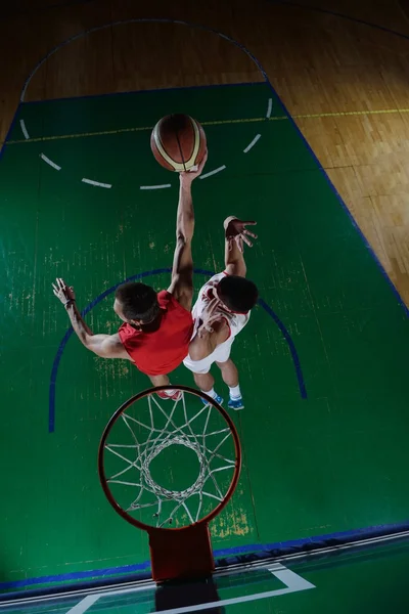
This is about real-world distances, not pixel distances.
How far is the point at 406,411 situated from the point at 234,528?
171 cm

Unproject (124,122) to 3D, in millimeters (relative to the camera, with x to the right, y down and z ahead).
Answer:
(-960, -2208, 5527)

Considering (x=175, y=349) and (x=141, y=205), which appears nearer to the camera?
(x=175, y=349)

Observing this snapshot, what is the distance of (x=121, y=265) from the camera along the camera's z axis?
4.49 metres

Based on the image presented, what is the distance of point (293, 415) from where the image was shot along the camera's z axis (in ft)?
12.5

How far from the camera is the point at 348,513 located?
344 cm

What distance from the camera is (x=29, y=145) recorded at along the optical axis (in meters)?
5.34

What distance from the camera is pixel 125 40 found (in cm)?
645

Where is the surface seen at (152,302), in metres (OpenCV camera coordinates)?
(-0.28, -0.03, 2.52)

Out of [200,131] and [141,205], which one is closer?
[200,131]

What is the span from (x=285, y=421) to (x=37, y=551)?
6.85 ft

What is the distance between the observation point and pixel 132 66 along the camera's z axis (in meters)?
6.16

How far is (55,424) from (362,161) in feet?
14.1

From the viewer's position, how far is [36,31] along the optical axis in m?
6.54

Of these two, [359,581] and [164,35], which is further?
[164,35]

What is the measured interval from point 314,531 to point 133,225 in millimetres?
3215

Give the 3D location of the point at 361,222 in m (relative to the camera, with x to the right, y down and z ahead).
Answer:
(1.65, -0.89, 4.85)

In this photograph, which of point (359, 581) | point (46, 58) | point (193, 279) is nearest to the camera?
point (359, 581)

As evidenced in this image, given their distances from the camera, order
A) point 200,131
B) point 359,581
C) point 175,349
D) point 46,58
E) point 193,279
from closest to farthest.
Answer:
1. point 359,581
2. point 175,349
3. point 200,131
4. point 193,279
5. point 46,58

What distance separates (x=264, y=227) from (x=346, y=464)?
7.77ft

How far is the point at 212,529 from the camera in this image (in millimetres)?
3396

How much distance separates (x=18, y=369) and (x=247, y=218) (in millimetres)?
2629

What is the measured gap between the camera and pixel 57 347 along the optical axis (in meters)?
4.11
